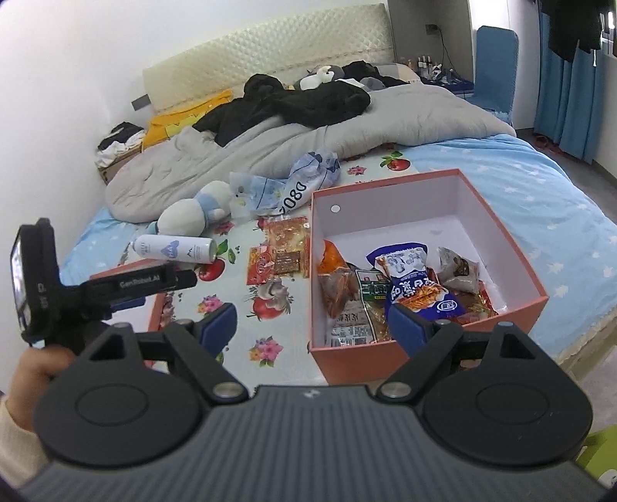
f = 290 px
Query: Which is more close to camera, the spot at x=287, y=338 or the spot at x=238, y=237?
Result: The spot at x=287, y=338 and the spot at x=238, y=237 differ in depth, and the closer of them is the spot at x=287, y=338.
Query: The spot at x=132, y=114 closer than 4m to the lens?
Result: yep
Query: What's the camera's distance to the spot at x=125, y=89? A rough figure will do.
Result: The z-distance from the camera to the spot at x=125, y=89 is 1.6m.
